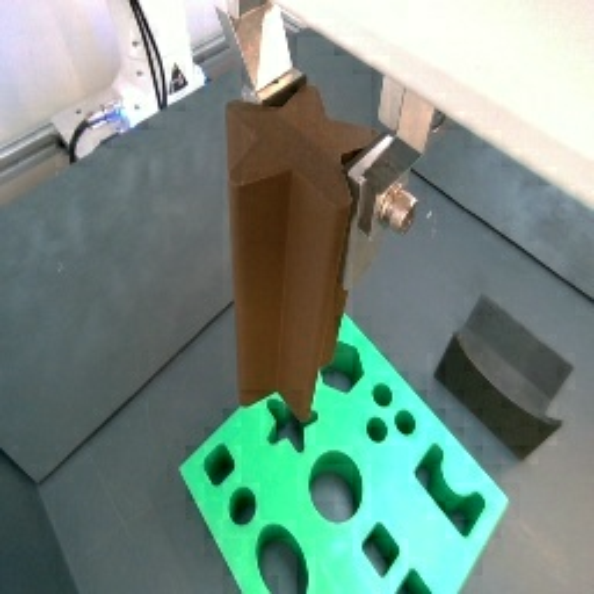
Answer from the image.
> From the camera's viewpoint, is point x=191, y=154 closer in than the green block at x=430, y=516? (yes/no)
No
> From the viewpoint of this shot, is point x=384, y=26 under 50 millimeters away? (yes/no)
No
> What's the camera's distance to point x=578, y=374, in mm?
473 millimeters
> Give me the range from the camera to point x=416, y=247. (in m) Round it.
0.58 meters
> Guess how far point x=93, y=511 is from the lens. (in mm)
391 millimeters
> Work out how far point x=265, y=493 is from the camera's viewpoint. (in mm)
355 millimeters
